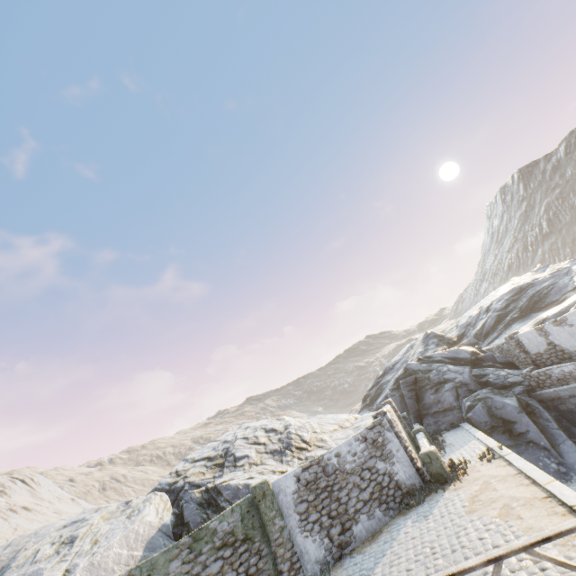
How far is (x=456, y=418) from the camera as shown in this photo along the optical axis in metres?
17.9

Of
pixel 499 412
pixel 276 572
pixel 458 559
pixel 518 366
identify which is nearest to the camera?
pixel 458 559

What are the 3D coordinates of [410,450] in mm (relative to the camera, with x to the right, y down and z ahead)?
(5179, 6848, 12141)

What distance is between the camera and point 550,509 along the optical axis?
6.79m

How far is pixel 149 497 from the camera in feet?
45.0

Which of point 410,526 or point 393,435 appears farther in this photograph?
point 393,435

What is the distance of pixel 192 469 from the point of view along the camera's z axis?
707 inches

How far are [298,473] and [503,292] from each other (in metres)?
29.9

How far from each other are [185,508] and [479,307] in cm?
3270

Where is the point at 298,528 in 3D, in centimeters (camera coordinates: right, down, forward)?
(36, 831, 995)

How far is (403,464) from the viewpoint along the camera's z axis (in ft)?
38.5

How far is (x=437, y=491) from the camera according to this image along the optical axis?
10781 millimetres

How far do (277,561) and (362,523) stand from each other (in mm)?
3216

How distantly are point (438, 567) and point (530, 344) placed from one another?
14860 millimetres

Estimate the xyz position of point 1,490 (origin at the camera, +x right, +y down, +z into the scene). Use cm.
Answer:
(-4815, 3409, 4838)

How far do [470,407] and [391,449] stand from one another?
865cm

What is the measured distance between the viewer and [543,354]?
53.6ft

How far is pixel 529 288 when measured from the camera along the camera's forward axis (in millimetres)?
27031

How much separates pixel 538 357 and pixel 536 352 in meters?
0.34

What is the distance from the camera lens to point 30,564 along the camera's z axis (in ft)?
34.3

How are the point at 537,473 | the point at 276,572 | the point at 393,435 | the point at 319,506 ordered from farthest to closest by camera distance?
the point at 393,435 > the point at 319,506 > the point at 276,572 > the point at 537,473

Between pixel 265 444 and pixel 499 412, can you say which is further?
pixel 265 444
